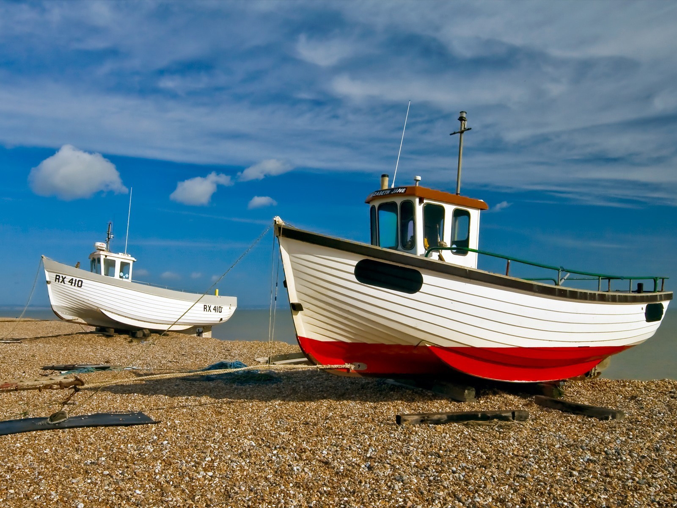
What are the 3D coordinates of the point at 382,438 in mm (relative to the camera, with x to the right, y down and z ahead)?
(493, 2079, 5477)

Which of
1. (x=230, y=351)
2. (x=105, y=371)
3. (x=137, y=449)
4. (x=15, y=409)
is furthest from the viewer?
(x=230, y=351)

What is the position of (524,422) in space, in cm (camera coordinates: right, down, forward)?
(242, 219, 634)

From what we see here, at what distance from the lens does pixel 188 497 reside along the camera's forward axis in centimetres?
396

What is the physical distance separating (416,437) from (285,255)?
3037mm

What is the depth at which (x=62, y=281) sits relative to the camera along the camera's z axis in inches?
656

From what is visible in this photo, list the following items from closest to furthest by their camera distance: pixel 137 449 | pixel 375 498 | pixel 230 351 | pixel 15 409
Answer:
1. pixel 375 498
2. pixel 137 449
3. pixel 15 409
4. pixel 230 351

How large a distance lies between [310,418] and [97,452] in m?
2.55

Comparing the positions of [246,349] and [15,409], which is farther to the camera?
[246,349]

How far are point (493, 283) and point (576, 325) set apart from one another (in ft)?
6.82

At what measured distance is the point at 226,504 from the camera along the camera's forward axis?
3867 mm

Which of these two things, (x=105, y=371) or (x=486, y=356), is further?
(x=105, y=371)

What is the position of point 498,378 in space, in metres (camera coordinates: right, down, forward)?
(2.50, 1.94, 7.58)

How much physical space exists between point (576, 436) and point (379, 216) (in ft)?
14.0

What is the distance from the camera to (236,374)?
10070mm

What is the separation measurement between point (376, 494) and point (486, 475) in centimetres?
111

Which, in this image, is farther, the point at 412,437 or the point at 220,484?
the point at 412,437

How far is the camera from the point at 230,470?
177 inches

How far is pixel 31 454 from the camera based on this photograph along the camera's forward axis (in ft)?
15.7

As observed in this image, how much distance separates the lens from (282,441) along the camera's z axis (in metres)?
5.37

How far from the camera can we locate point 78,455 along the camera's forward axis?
4809 mm

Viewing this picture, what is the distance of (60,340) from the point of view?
17281 millimetres

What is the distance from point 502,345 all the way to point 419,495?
12.0ft
